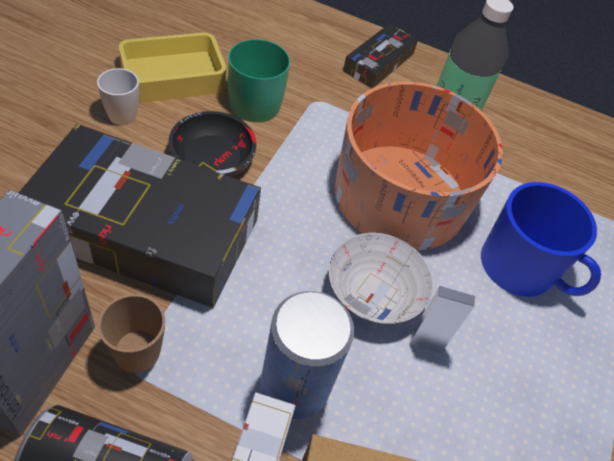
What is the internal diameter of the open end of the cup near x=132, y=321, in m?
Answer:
0.052
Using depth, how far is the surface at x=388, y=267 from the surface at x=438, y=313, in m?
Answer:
0.108
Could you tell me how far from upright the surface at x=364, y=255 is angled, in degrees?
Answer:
45
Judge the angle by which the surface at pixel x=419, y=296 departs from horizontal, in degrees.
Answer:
49
